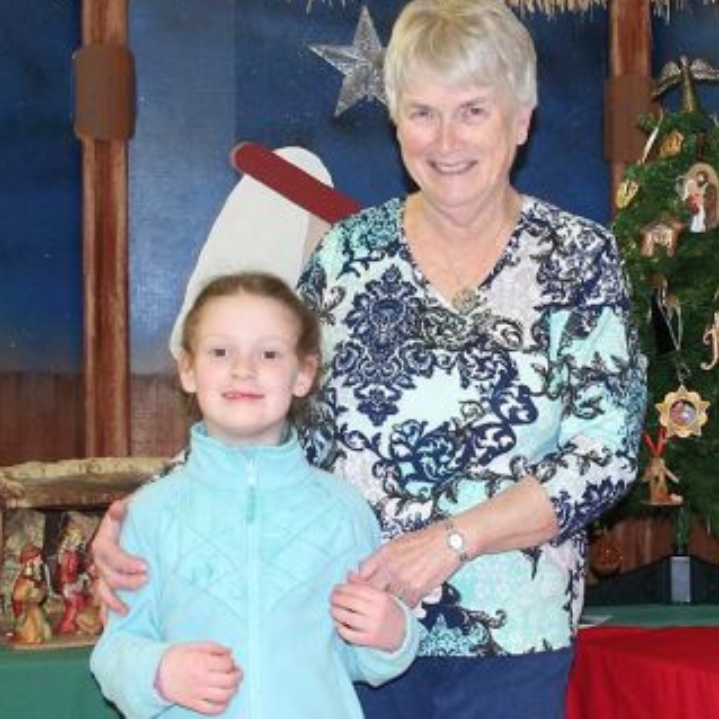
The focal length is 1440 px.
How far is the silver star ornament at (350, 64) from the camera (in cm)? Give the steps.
Edges: (364, 4), (335, 116)
Real span ≈ 33.0 cm
Apparent span = √((364 - 335)² + (116 - 4)²) = 116 px
Depth = focal length · real span / apparent span = 1440 · 33.0 / 116 = 409.7 cm
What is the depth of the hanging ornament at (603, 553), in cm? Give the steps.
Edges: (606, 529), (605, 577)
Real span ≈ 13.2 cm
Apparent span = √((606 - 605)² + (577 - 529)²) = 48 px
Depth = focal length · real span / apparent span = 1440 · 13.2 / 48 = 396.0 cm
